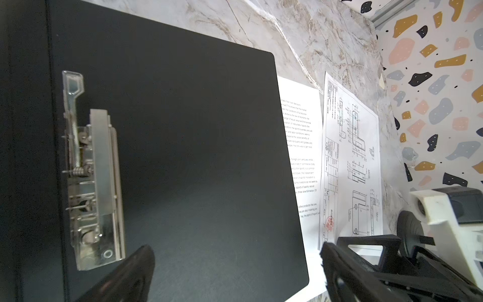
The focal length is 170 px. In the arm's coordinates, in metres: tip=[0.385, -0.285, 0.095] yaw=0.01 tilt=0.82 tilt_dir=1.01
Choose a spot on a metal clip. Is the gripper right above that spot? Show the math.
Metal clip: at (94, 209)
Going straight down, the gripper lands at: (195, 231)
Gap right in the picture ≈ -0.077 m
Gap up in the picture ≈ 0.023 m
Picture right, in the arm's axes = (cos(yaw), sin(yaw)) = (cos(0.01), sin(0.01)) = (1.000, 0.010)
Picture up, in the arm's axes = (-sin(yaw), cos(yaw)) = (-0.010, 1.000)
Move = gap right * picture right + gap up * picture up = -0.077 * (1.000, 0.010) + 0.023 * (-0.010, 1.000) = (-0.077, 0.022) m
Goal = tip + move = (0.385, -0.285) + (-0.077, 0.022) = (0.308, -0.263) m
Distance to move = sqrt((-0.077)^2 + 0.022^2) = 0.080 m
Lined up (within 0.02 m)? 0.080 >= 0.02, so no
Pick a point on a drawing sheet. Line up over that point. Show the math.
Drawing sheet: at (351, 205)
Going straight down, the gripper lands at: (195, 231)
Gap right in the picture ≈ 0.284 m
Gap up in the picture ≈ 0.012 m
Picture right, in the arm's axes = (cos(yaw), sin(yaw)) = (cos(0.01), sin(0.01)) = (1.000, 0.010)
Picture up, in the arm's axes = (-sin(yaw), cos(yaw)) = (-0.010, 1.000)
Move = gap right * picture right + gap up * picture up = 0.284 * (1.000, 0.010) + 0.012 * (-0.010, 1.000) = (0.284, 0.015) m
Goal = tip + move = (0.385, -0.285) + (0.284, 0.015) = (0.669, -0.270) m
Distance to move = sqrt(0.284^2 + 0.015^2) = 0.284 m
Already lined up (within 0.02 m)? 0.284 >= 0.02, so no
